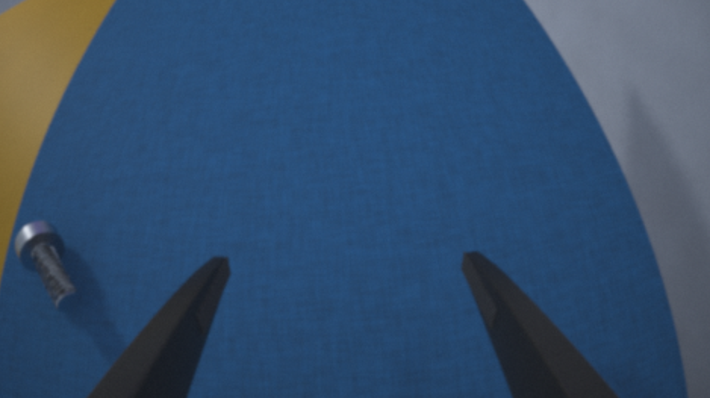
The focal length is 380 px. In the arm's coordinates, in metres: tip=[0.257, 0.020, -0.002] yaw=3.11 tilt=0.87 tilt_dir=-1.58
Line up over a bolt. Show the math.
Bolt: pixel (50, 268)
Going straight down, the gripper lands at: (349, 295)
Gap right in the image ≈ -0.155 m
Gap up in the image ≈ -0.001 m
Image right, in the arm's axes = (cos(yaw), sin(yaw)) = (cos(3.11), sin(3.11)) = (-1.000, 0.032)
Image up, in the arm's axes = (-sin(yaw), cos(yaw)) = (-0.032, -1.000)
Move = gap right × image right + gap up × image up = -0.155 × (-1.000, 0.032) + (-0.001) × (-0.032, -1.000) = (0.155, -0.004) m
New position = tip + move = (0.257, 0.020) + (0.155, -0.004) = (0.412, 0.016) m
Distance to move = √(0.155² + (-0.004)²) = 0.155 m
Already lined up (within 0.02 m)? 0.155 ≥ 0.02, so no
